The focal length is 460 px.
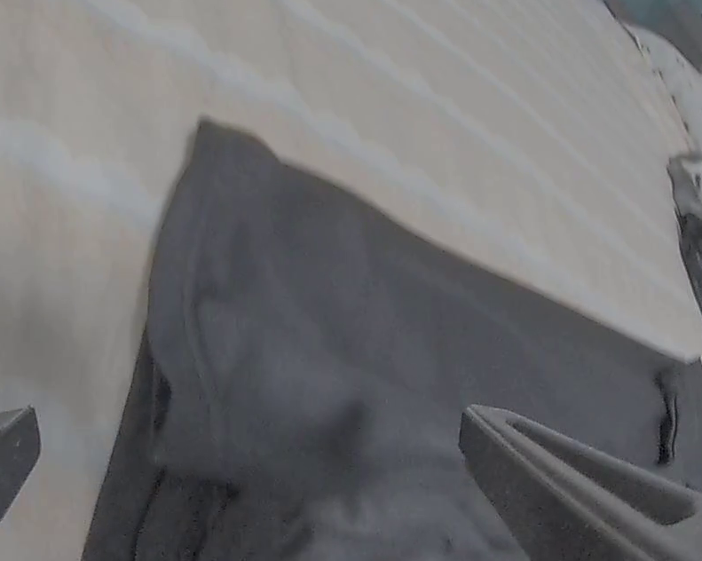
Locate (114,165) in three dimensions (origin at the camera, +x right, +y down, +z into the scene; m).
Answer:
(-0.079, -0.037, 0.137)

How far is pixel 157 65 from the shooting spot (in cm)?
15.8

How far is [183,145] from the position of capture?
0.513 ft

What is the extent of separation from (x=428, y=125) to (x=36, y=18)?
0.711ft

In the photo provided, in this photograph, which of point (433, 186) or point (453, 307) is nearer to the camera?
point (453, 307)

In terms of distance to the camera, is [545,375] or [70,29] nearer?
[70,29]

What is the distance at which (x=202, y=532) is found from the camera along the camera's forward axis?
11.0cm

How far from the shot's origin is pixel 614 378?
0.314 m

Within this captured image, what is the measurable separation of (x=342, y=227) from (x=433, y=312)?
2.23 inches

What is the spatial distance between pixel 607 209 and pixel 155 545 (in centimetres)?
46.4

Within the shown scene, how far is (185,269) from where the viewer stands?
0.136 metres

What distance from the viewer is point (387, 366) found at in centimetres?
17.6

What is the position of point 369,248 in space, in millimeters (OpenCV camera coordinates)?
(8, -13, 188)

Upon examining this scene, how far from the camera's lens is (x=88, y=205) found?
0.419 feet

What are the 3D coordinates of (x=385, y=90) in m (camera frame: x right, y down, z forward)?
(0.023, -0.108, 0.252)

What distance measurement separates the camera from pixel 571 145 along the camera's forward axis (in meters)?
0.430

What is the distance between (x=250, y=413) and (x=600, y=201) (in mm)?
418

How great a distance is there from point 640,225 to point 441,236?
388 millimetres

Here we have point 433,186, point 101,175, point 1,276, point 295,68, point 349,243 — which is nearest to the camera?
point 1,276

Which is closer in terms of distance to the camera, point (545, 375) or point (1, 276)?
point (1, 276)

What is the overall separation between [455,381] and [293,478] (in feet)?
0.306

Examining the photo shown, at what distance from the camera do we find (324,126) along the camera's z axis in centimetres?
20.9

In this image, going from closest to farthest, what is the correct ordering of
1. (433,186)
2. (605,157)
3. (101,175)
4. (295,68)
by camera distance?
(101,175), (295,68), (433,186), (605,157)
